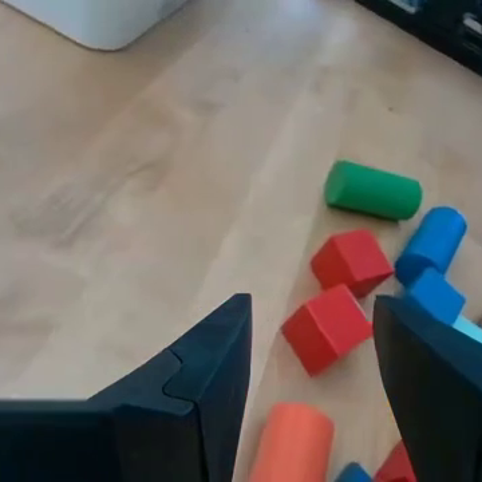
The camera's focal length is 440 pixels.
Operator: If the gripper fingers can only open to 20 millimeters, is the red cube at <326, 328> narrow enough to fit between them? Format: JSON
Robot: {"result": false}
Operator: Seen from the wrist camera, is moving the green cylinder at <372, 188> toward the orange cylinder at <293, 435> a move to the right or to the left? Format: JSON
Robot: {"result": "left"}
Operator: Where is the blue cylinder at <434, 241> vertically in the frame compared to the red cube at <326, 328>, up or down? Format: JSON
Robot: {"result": "up"}
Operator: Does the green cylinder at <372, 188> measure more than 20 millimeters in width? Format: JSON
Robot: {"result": true}
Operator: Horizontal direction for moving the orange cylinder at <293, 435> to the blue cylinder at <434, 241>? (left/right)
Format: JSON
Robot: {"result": "right"}
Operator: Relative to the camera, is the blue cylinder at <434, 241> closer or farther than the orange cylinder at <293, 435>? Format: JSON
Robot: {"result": "farther"}
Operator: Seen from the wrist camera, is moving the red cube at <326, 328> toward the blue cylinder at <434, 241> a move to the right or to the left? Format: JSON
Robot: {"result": "right"}
